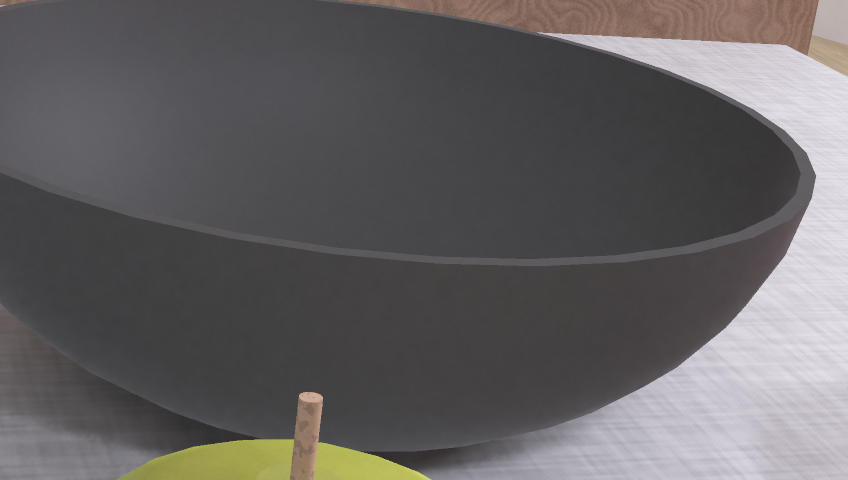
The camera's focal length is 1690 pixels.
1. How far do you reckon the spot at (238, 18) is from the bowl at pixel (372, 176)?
~5.1 cm
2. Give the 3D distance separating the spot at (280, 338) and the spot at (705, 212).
~13.8 cm
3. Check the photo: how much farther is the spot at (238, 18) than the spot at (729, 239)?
~13.2 cm
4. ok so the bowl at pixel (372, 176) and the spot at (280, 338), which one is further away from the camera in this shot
the bowl at pixel (372, 176)
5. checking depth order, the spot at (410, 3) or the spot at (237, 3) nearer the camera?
the spot at (237, 3)
